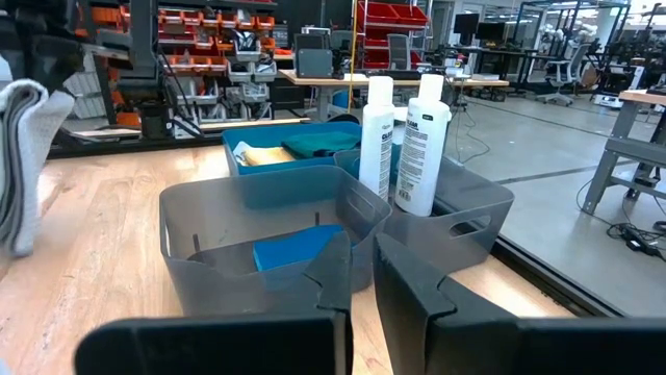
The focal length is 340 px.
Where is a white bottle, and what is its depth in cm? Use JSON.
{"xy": [429, 113], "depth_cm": 40.6}
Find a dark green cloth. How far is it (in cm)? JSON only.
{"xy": [317, 145], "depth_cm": 55.8}
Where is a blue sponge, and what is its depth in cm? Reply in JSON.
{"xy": [278, 253], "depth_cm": 34.4}
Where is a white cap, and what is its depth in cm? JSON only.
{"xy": [380, 92], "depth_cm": 36.5}
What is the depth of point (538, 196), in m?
2.537
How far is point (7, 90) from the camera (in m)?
0.327
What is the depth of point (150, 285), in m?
0.323
